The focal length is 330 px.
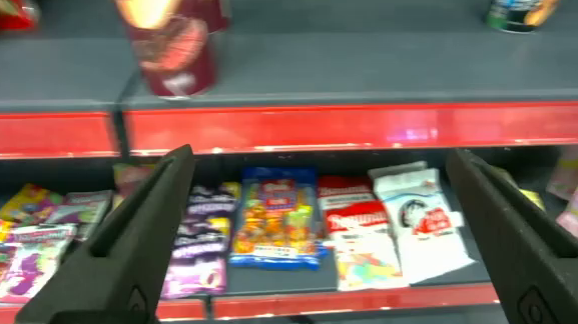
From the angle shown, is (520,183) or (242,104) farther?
(520,183)

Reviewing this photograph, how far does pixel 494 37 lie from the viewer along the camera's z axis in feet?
1.26

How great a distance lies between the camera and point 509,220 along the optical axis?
3.46 inches

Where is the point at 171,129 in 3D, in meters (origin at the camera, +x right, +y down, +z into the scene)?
(-0.103, -0.029, 0.294)

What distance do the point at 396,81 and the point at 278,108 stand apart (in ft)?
0.39

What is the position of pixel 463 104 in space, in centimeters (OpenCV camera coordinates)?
(15.6, -5.1, 28.9)

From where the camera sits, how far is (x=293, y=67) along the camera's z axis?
334 millimetres

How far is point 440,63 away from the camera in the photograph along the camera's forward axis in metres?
0.34

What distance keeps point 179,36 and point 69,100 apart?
12.7 cm

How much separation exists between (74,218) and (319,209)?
505 mm

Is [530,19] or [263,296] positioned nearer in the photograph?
[530,19]

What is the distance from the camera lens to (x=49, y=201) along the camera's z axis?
71.8cm

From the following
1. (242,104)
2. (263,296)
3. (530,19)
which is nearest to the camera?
(242,104)

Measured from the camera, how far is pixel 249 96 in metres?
0.29

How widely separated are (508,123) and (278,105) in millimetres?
209

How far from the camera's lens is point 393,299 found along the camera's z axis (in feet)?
1.94

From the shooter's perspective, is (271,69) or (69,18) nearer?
(271,69)

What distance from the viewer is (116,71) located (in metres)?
0.33

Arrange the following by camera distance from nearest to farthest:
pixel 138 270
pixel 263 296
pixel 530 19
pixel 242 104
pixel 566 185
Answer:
pixel 138 270 < pixel 242 104 < pixel 530 19 < pixel 263 296 < pixel 566 185

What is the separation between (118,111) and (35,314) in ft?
0.87

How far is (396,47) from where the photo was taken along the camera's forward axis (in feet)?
1.20

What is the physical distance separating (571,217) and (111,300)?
2.654ft

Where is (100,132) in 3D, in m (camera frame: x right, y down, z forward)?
(-0.169, -0.026, 0.298)
